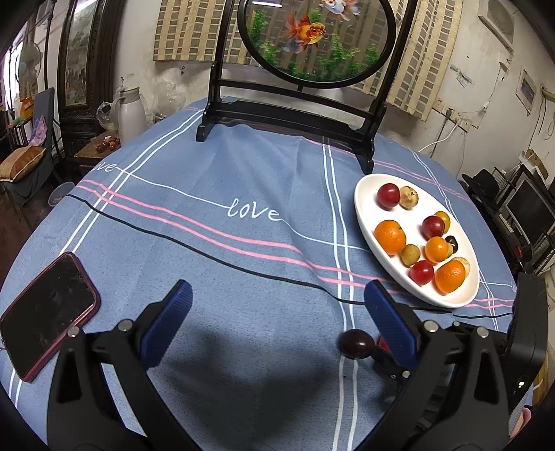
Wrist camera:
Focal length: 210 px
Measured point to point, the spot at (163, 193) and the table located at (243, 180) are 11 cm apart.
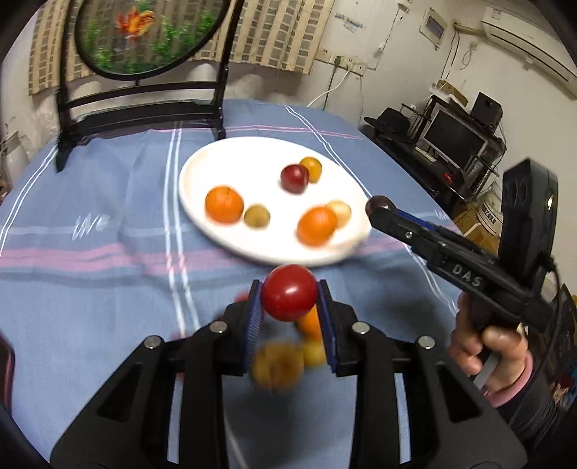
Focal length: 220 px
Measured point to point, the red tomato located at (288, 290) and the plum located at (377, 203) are 12 cm apart.
